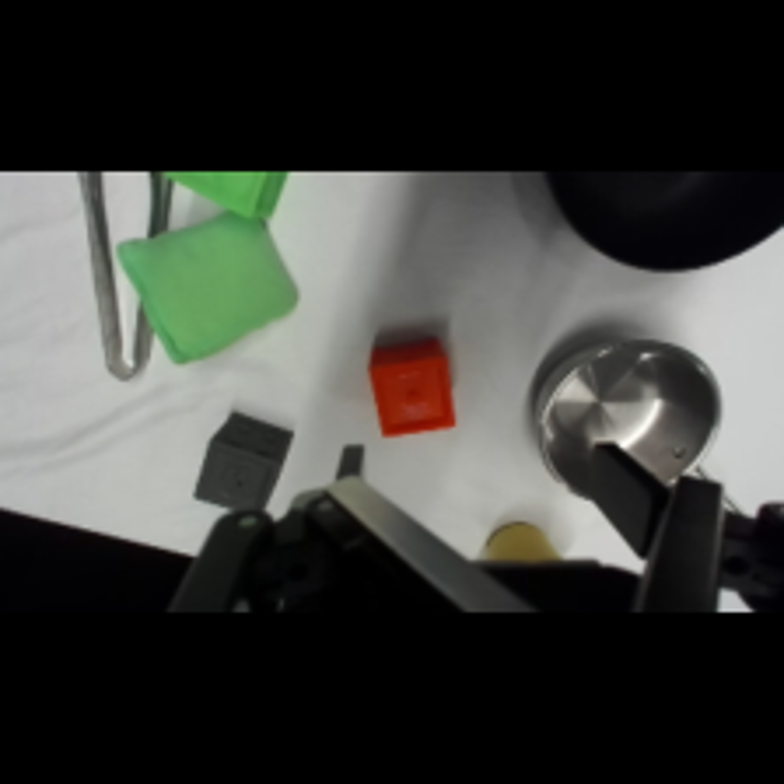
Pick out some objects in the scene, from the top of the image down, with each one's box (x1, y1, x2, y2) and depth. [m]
- black pan: [550, 172, 784, 273], 0.303 m
- metal tongs: [80, 172, 172, 382], 0.315 m
- green cloth pouch: [119, 214, 298, 364], 0.283 m
- red cube: [371, 340, 455, 438], 0.308 m
- silver metal pot: [536, 340, 721, 497], 0.355 m
- yellow cylinder: [480, 525, 560, 564], 0.386 m

